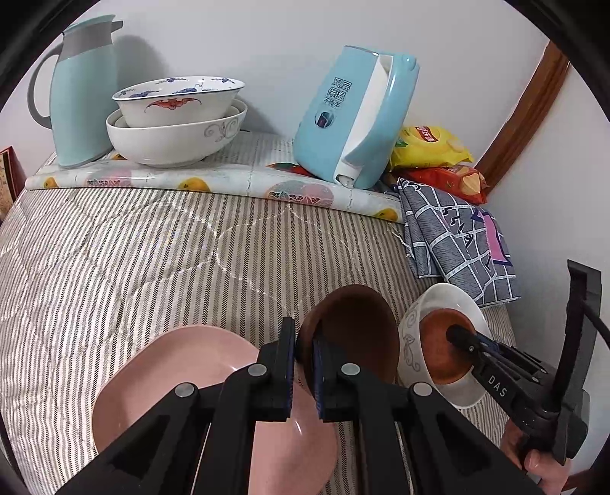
closest to lens, the pale pink square plate at [183, 373] or the spot at pixel [252, 277] ... pale pink square plate at [183, 373]
camera-to-fruit-print cover at [228, 178] distance (millimeters) ... 238
distant one of the dark brown round wooden dish at [352, 331], the light blue electric kettle at [354, 118] ... light blue electric kettle
camera depth of the spot at pixel [369, 130] (millimeters) ... 212
more distant: the spot at pixel [219, 304] or the spot at pixel [120, 377] ... spot at pixel [219, 304]
the spot at pixel [389, 161] to the spot at pixel [457, 326] depth separation (millimeters) ... 152
the fruit-print cover at [228, 178] → the dark brown round wooden dish at [352, 331] length (millimeters) ... 205
